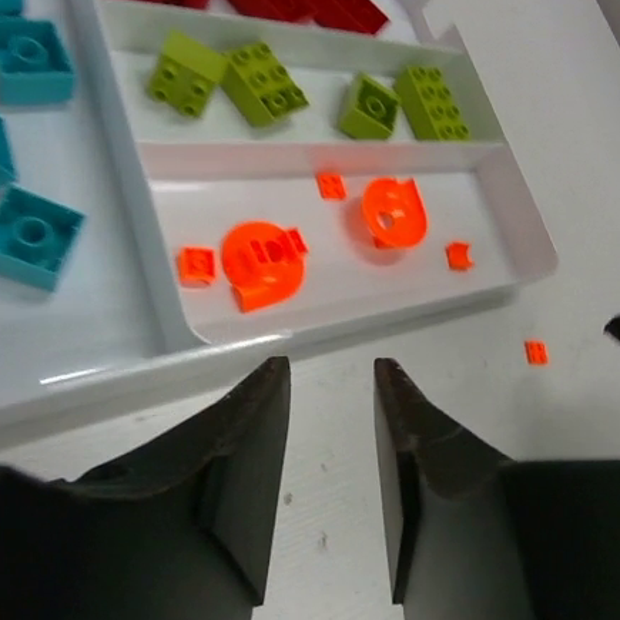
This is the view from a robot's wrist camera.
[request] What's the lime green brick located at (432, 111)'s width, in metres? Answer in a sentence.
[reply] Side to side, the width of the lime green brick located at (432, 111) is about 0.037 metres.
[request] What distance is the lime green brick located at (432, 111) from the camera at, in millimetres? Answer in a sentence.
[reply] From the lens, the lime green brick located at (432, 111) is about 386 millimetres away.
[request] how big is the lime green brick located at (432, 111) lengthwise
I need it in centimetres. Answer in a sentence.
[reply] Measured end to end, the lime green brick located at (432, 111) is approximately 5.8 centimetres.
